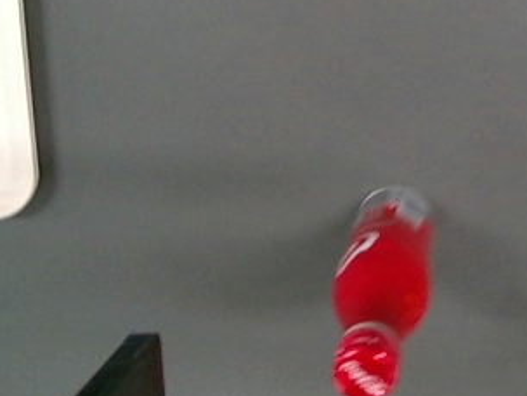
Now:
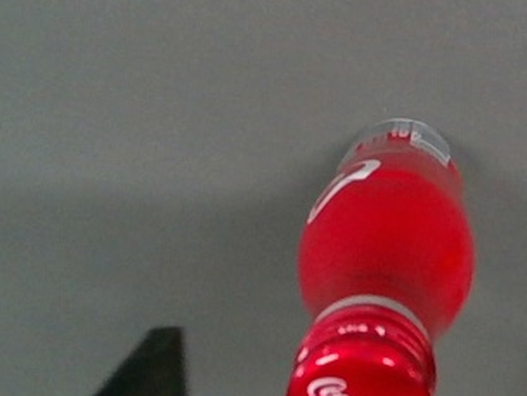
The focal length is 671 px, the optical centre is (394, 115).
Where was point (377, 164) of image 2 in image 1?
[375, 236]
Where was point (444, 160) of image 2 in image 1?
[418, 223]
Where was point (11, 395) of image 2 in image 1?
hidden
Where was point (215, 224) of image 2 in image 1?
[274, 254]
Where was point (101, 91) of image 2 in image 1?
[198, 171]
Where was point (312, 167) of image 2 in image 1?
[337, 217]
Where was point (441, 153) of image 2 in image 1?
[416, 217]
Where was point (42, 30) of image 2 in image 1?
[159, 133]
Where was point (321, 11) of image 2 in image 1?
[339, 118]
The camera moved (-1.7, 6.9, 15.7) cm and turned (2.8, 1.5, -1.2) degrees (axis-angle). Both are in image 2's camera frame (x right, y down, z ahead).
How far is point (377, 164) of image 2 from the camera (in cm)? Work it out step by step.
Match in image 1: (375, 236)
Lens distortion: small
With the camera's turn undone = (375, 236) rotated by (-2.8, -1.5, 1.2) degrees = (354, 270)
Shift in y = 270 - 164 = 106 px
Pixels from centre = 270 - 115 = 155 px
Depth = (focal length * move down - pixels from centre * move ahead) / shift = (671 * 6.9 - 155 * 15.7) / 106 = (4629.9 - 2433.5) / 106 = 2196.4 / 106 = 20.7 cm
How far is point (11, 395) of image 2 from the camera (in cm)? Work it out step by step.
Match in image 1: hidden, so can't triangulate
Depth by eye ~ 32.2 cm
